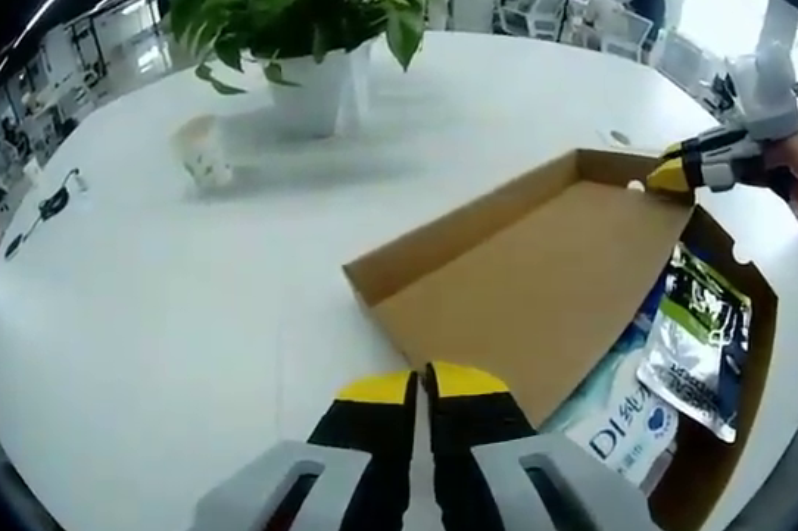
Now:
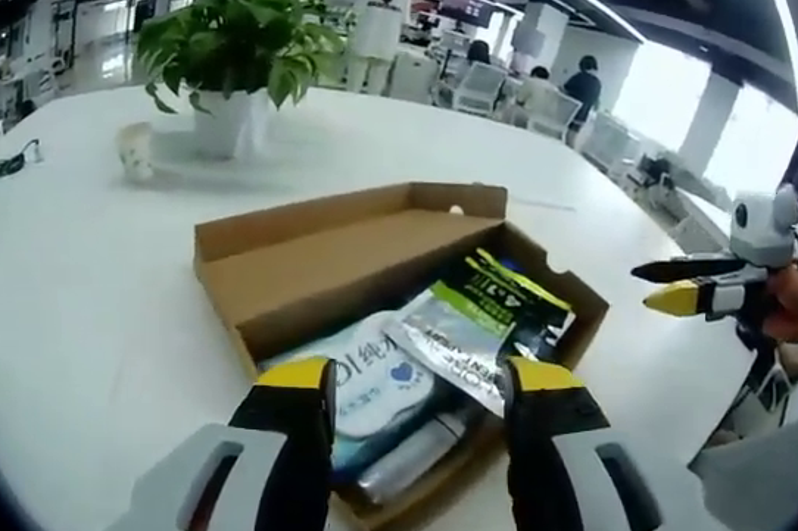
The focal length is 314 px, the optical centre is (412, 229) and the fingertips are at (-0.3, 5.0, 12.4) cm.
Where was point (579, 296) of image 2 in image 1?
[756, 289]
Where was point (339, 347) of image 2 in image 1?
[601, 411]
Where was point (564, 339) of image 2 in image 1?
[751, 341]
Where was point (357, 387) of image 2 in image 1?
[621, 450]
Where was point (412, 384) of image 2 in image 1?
[665, 429]
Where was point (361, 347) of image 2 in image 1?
[621, 406]
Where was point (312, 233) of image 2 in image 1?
[487, 238]
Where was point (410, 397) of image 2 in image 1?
[663, 443]
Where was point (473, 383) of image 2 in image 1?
[705, 412]
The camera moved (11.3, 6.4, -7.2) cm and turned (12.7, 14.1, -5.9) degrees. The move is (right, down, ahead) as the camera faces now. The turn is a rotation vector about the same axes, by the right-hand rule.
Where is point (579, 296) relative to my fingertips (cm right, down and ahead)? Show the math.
In image 1: (756, 289)
Lens distortion: too large to triangulate
Depth ≈ 28.5 cm
Right of the camera ≈ 17.2 cm
Down from the camera ≈ 6.9 cm
From the fingertips = (right, down, depth) - fingertips = (17.2, 6.9, 28.5) - (-0.3, 5.0, 12.4) = (17.5, 1.9, 16.1) cm
Between the fingers? no
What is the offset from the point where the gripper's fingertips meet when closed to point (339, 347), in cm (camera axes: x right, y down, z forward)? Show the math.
In image 1: (601, 411)
Lens distortion: too large to triangulate
Depth ≈ 19.8 cm
Right of the camera ≈ -5.0 cm
Down from the camera ≈ 8.1 cm
From the fingertips = (right, down, depth) - fingertips = (-5.0, 8.1, 19.8) - (-0.3, 5.0, 12.4) = (-4.7, 3.1, 7.4) cm
Between the fingers? no
